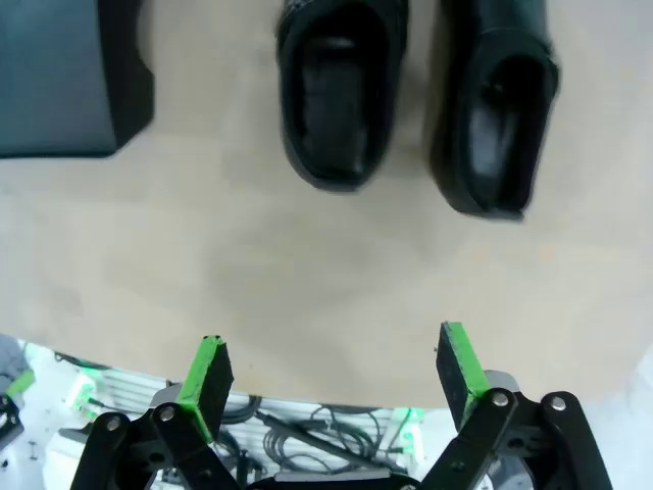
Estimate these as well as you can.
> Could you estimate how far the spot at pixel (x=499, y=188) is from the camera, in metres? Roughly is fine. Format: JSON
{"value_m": 0.22}
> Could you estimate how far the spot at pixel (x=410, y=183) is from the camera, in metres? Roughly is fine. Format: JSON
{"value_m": 0.31}
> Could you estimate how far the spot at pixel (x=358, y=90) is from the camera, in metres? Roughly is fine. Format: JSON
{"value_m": 0.23}
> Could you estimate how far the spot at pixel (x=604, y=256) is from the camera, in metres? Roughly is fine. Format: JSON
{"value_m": 0.34}
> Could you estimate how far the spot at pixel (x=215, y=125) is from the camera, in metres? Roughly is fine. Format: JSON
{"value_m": 0.29}
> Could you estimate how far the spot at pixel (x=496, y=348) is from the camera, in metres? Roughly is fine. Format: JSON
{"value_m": 0.40}
